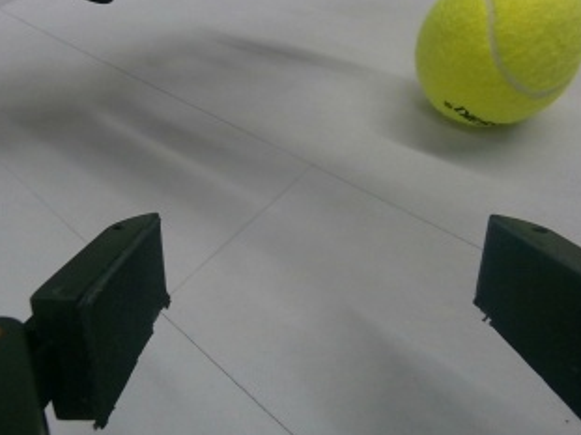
From where this photo was taken, how far away is the spot at pixel [488, 208]?
A) 77.6 cm
B) 46.3 cm
C) 16.5 cm
D) 27.6 cm
C
If you measured straight from the spot at pixel [447, 66] to the spot at pixel [122, 402] with a ruler, what would you get?
A) 74.3 cm
B) 154.6 cm
C) 35.7 cm
D) 17.2 cm
D
Does the camera see the spot at pixel [387, 402] from a shorter distance than the spot at pixel [447, 66]?
A) No
B) Yes
B
Quick one: depth of the spot at pixel [467, 170]?
A) 17.9 cm
B) 10.2 cm
A
Would you say the spot at pixel [122, 402] or the spot at pixel [290, 163] is farther from the camera?
A) the spot at pixel [122, 402]
B) the spot at pixel [290, 163]
B
